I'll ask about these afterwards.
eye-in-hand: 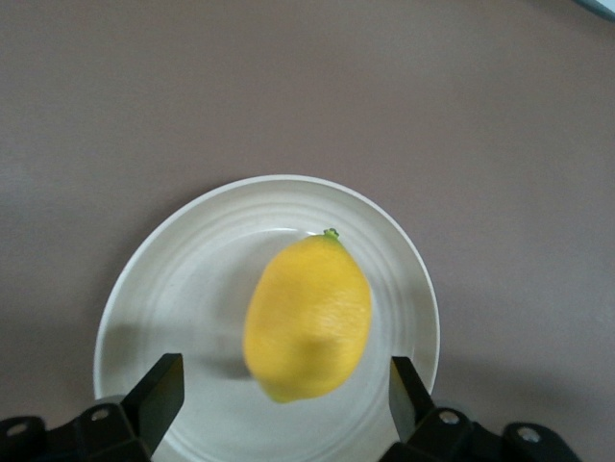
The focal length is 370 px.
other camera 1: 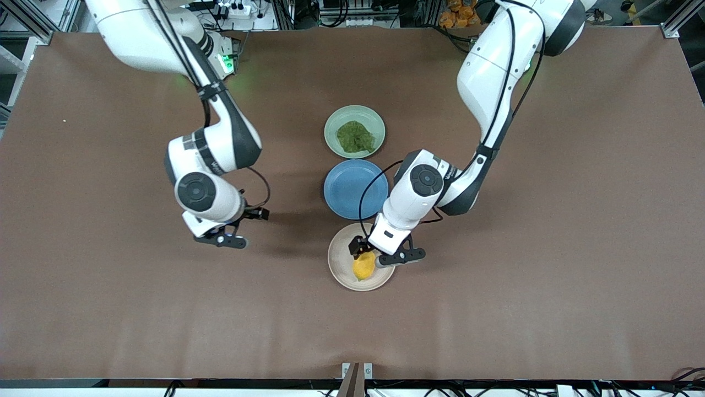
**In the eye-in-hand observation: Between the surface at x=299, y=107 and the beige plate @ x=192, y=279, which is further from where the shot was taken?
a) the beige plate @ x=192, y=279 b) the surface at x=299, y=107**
b

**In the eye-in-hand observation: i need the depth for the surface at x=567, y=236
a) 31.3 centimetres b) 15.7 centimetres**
a

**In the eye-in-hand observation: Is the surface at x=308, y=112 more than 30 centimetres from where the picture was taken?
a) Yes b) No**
b

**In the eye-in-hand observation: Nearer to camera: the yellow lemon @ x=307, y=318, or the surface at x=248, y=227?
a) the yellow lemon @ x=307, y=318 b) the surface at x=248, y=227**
a

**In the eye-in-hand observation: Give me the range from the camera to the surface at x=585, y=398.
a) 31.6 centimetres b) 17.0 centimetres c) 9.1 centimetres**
a

